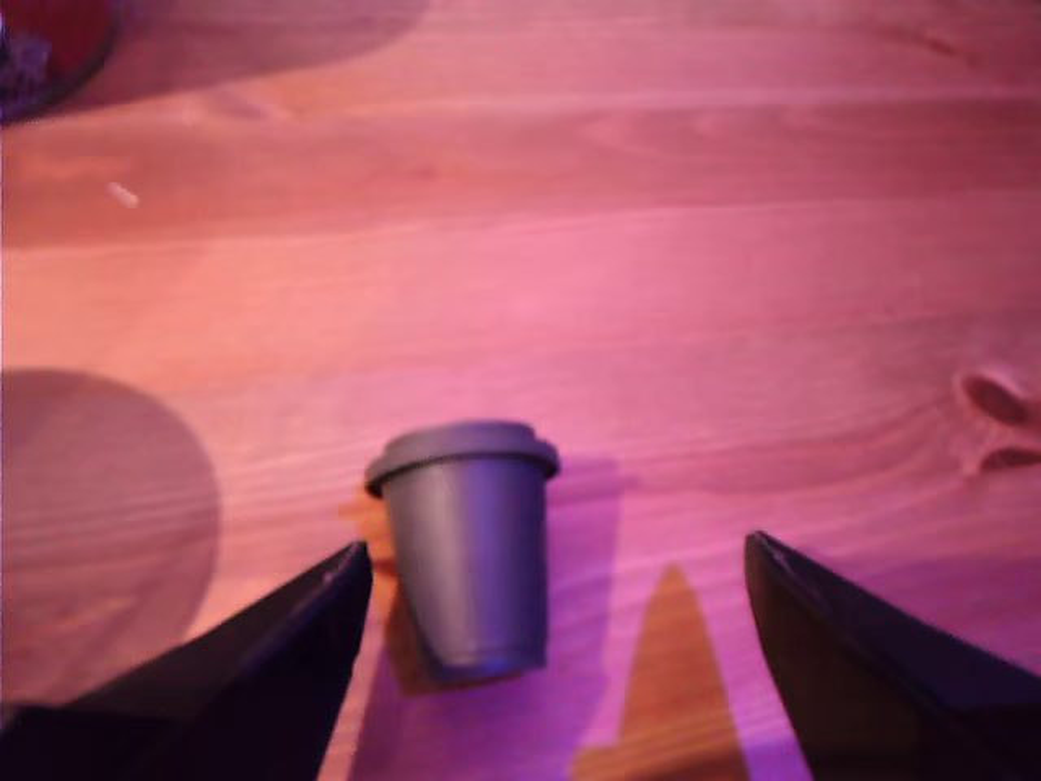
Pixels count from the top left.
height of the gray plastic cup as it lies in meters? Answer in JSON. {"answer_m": 0.034}
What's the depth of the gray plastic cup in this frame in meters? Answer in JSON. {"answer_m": 0.124}
